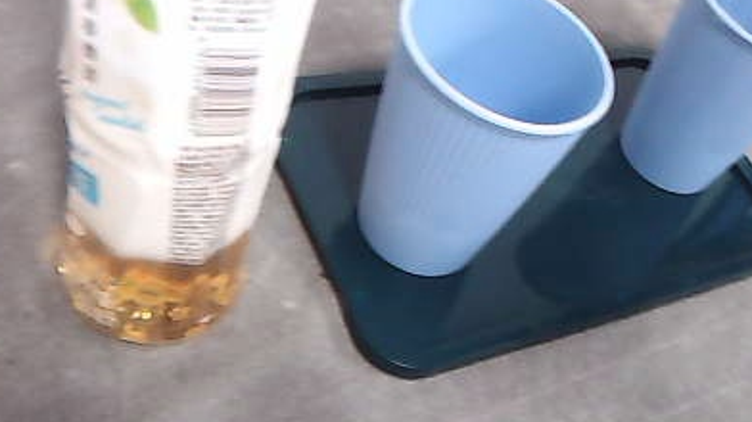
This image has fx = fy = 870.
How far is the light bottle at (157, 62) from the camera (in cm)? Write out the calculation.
Physical span ≈ 6.2 cm
Opposite edges: (60, 60), (297, 67)
Span in the image = √((297 - 60)² + (67 - 60)²) = 237 px
Distance from the camera = focal length × physical span / span in the image = 870 × 6.2 / 237 = 22.8 cm
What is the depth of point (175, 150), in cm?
24.0
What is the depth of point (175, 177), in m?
0.249
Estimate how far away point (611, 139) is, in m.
0.480
